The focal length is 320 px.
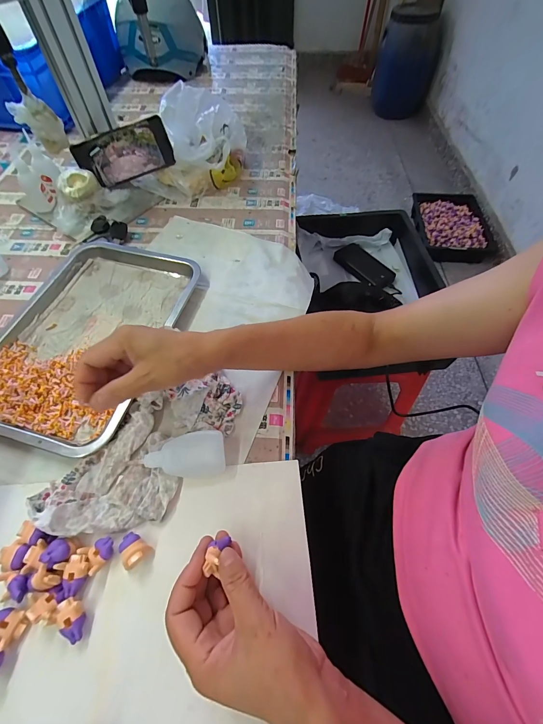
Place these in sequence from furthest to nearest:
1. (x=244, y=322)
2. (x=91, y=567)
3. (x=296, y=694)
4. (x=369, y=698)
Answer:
1. (x=244, y=322)
2. (x=91, y=567)
3. (x=369, y=698)
4. (x=296, y=694)

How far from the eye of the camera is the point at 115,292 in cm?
48.2

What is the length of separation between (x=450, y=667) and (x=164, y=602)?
0.26 meters

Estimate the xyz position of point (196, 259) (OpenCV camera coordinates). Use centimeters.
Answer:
(-12.3, -16.9, 52.5)

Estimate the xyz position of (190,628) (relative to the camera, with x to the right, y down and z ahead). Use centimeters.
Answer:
(-5.9, 19.4, 23.4)

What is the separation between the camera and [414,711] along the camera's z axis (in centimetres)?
28.9

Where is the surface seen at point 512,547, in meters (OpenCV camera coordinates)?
(0.163, 0.125, 0.217)

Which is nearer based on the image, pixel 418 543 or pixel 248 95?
pixel 418 543

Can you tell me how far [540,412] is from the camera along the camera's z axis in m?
0.22

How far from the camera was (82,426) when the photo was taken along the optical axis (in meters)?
0.37

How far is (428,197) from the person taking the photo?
1.60m

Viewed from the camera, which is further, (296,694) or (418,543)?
(418,543)

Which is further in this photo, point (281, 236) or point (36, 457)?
point (281, 236)

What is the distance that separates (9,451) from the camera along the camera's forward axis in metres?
0.36

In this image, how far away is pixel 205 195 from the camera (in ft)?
1.99

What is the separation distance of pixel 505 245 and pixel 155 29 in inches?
57.80

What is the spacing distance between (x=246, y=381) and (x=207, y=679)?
26.1cm

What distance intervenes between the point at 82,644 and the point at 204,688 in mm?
126

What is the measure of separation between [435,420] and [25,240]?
119.0 centimetres

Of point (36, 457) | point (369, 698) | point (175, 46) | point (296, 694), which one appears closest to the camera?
point (296, 694)

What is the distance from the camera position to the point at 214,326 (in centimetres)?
44.8

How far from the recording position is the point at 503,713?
0.811 feet

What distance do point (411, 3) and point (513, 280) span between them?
8.254 ft
